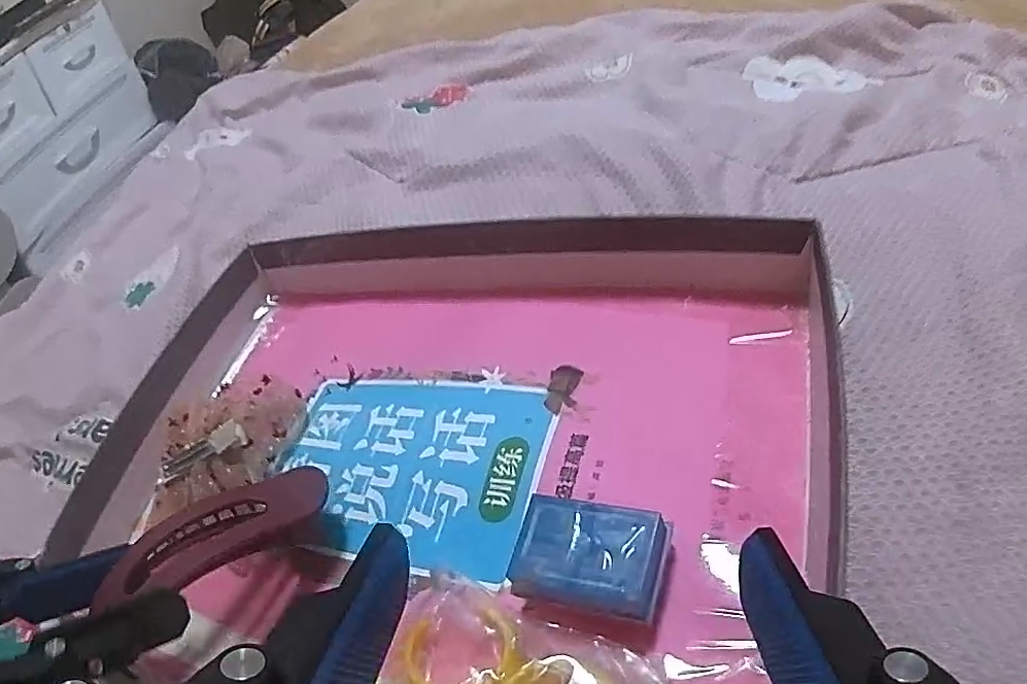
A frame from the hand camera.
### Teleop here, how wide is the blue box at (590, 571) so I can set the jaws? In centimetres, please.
4.5

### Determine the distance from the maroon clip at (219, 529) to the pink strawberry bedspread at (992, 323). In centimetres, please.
29.5

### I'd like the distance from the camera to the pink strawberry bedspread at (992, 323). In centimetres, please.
21.0

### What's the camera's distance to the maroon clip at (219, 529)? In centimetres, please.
18.7

